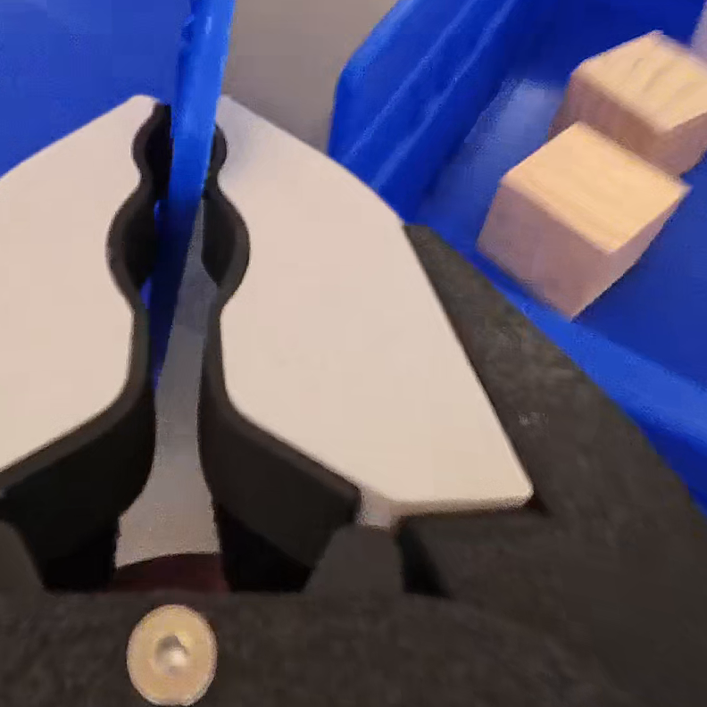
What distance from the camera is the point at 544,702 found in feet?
0.19

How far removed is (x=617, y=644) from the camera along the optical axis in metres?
0.07

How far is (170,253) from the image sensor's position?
119 millimetres

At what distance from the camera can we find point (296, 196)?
0.10m

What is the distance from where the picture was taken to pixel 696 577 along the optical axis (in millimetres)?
73
